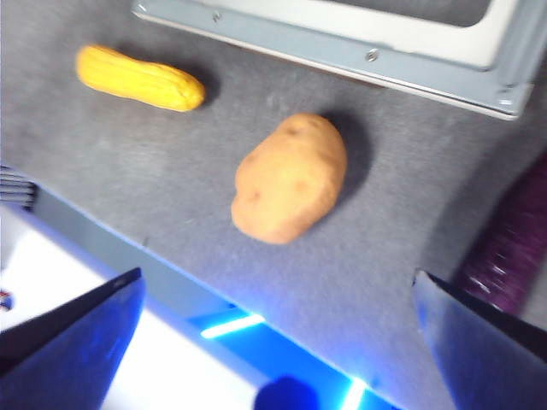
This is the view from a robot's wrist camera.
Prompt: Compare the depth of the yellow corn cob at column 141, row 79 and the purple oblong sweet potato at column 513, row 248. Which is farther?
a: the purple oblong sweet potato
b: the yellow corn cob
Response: b

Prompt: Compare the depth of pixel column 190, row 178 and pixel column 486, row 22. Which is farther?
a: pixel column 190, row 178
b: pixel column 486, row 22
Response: a

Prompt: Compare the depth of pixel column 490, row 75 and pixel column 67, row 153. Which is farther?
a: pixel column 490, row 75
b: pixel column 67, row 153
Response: b

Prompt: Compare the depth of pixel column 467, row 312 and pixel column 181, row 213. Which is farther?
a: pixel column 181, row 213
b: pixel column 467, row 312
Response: a

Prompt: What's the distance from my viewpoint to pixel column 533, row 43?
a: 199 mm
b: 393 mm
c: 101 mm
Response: a

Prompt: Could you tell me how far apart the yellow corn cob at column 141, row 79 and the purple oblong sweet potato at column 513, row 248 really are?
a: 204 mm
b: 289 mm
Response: b

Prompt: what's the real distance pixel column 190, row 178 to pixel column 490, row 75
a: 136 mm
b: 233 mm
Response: b

